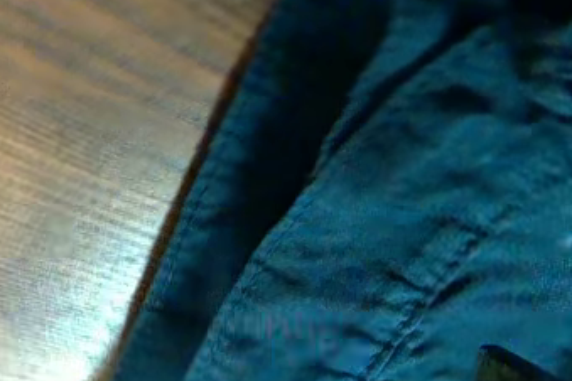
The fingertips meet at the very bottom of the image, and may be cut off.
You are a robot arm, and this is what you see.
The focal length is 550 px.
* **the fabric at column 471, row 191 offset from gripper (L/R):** right by 6 centimetres
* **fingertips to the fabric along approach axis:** 5 centimetres
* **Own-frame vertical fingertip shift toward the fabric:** up
